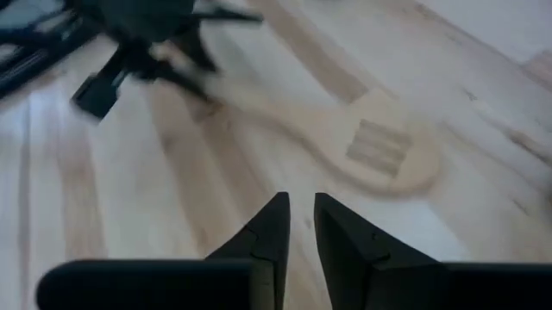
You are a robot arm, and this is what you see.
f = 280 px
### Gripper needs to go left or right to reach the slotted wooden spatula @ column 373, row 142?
right

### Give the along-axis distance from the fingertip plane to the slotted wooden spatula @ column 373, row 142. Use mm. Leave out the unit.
129

